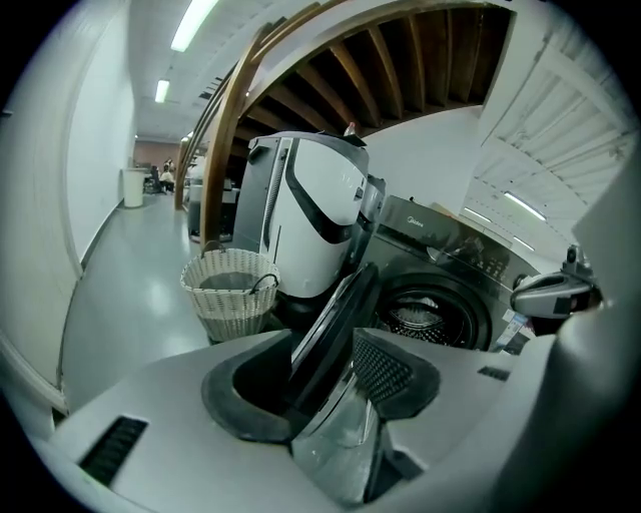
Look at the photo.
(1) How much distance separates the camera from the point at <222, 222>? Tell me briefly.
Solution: 1.41m from the camera.
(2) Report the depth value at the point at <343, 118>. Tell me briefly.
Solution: I'd estimate 1.20m.
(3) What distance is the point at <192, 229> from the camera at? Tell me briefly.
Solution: 1.33m, roughly.
